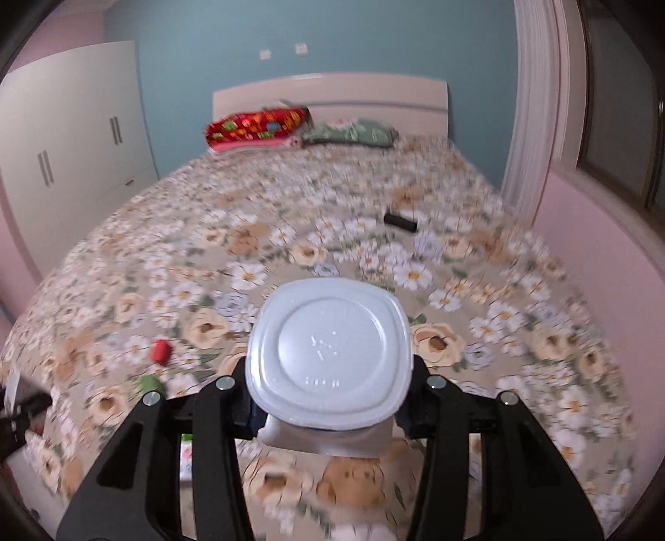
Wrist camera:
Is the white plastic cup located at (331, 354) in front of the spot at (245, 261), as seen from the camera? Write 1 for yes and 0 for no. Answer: 1
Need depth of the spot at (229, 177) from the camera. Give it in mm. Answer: About 1060 millimetres from the camera.
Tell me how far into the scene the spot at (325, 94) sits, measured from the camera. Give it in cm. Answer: The spot at (325, 94) sits about 147.8 centimetres away.
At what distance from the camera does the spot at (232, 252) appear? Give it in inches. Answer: About 22.3 inches.
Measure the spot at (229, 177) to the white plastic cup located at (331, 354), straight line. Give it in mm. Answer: It's about 1192 millimetres.
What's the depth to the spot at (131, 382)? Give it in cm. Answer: It's roughly 29.6 centimetres from the lens.
